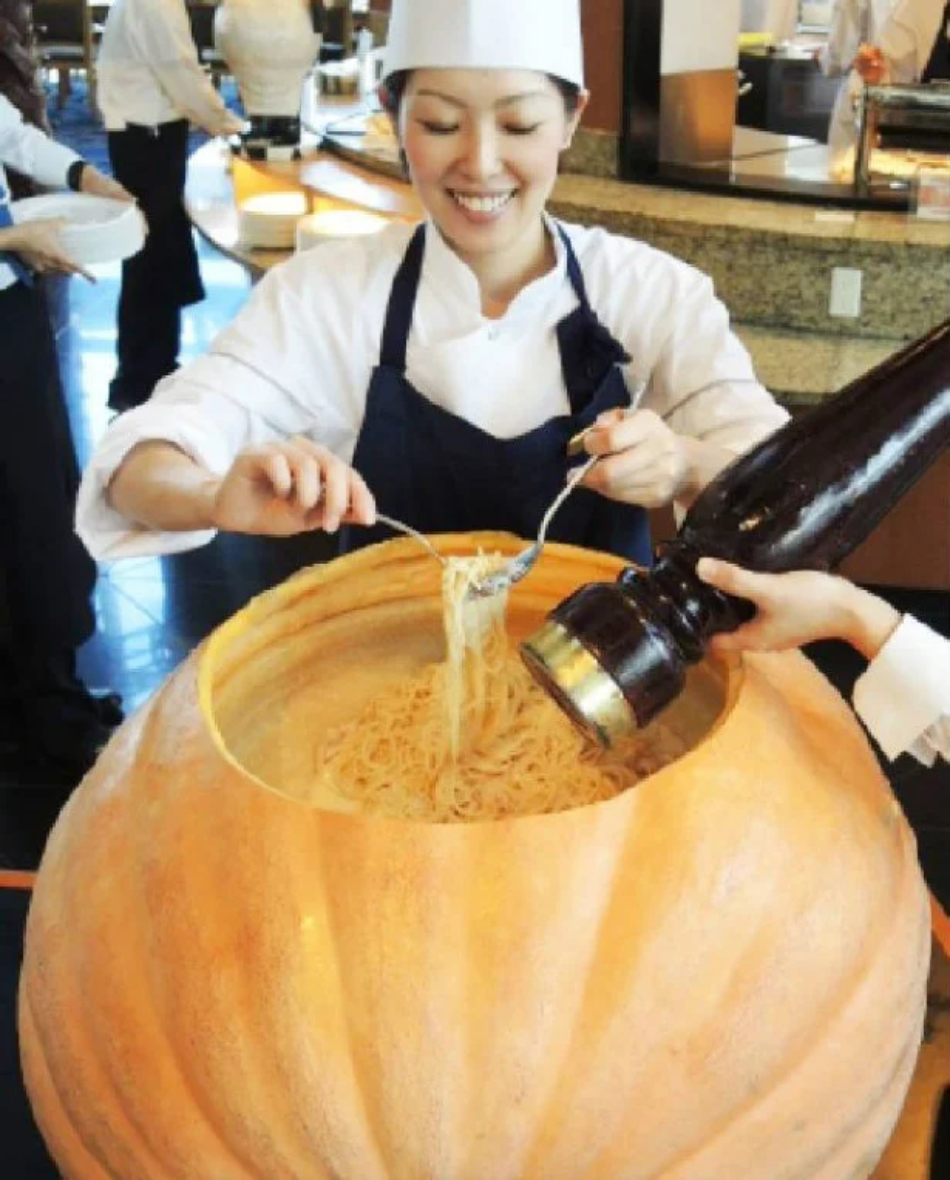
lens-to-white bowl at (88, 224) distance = 3.7 metres
